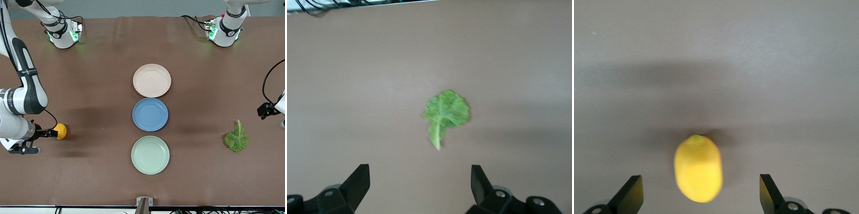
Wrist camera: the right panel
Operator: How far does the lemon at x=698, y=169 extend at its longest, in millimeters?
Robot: 84 mm
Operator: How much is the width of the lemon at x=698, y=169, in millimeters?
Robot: 59 mm
